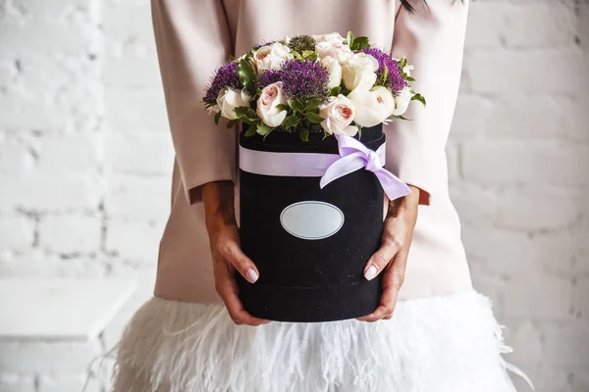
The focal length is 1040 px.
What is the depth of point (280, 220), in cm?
127.3
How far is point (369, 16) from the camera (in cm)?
148.5
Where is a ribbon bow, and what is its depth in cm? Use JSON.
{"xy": [364, 161], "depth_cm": 126.8}
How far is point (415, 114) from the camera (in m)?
1.459
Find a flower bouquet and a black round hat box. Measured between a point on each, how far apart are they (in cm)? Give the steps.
Flower bouquet: at (311, 170), depth ≈ 125.3 cm
Black round hat box: at (310, 260), depth ≈ 127.7 cm
Gap in the image plane ≈ 11.1 cm
Depth gap = 127.7 - 125.3 = 2.4 cm
Total distance = √(gap in the image plane² + depth gap²) = √(11.1² + 2.4²) = 11.4 cm
